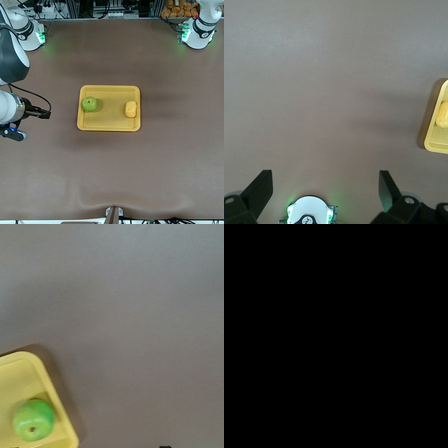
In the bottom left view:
Relative to the camera, the apple at pixel (34, 419) sits at a depth of 44 cm.
To fit around the apple at pixel (34, 419), the fingers should spread 8 cm.
